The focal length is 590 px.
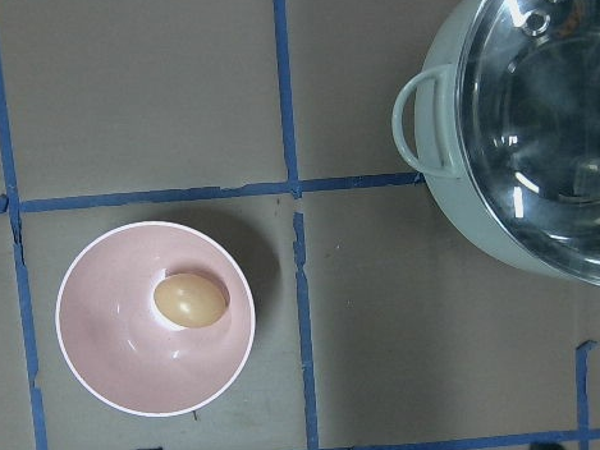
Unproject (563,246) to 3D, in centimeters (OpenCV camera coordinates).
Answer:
(16.9, 1.4, 38.1)

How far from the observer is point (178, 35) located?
49.3cm

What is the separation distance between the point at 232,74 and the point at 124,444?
13.10 inches

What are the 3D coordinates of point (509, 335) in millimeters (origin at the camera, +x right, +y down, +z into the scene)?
(181, 96, 511)

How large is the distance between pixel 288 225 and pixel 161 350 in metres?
0.151

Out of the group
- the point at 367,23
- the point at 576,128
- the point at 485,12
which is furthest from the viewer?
the point at 367,23

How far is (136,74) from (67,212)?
5.10 inches

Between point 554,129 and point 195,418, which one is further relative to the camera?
point 195,418

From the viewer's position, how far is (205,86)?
49.6 cm

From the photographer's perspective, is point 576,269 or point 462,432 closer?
point 576,269

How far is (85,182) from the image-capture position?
0.500 m

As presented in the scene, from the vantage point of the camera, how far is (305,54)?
1.623ft

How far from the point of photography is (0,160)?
1.631 ft

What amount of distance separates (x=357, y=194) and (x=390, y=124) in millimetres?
64

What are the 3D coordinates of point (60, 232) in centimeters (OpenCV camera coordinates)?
(-20.3, 0.6, 50.3)

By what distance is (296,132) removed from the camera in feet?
1.636

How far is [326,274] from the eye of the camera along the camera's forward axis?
50.6 centimetres

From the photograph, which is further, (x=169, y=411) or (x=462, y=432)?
(x=462, y=432)

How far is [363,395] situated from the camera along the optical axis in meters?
0.513

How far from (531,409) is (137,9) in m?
0.477

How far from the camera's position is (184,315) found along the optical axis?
1.550 ft

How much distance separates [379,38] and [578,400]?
0.356 metres

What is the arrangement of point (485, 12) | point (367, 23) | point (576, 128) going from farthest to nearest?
1. point (367, 23)
2. point (576, 128)
3. point (485, 12)
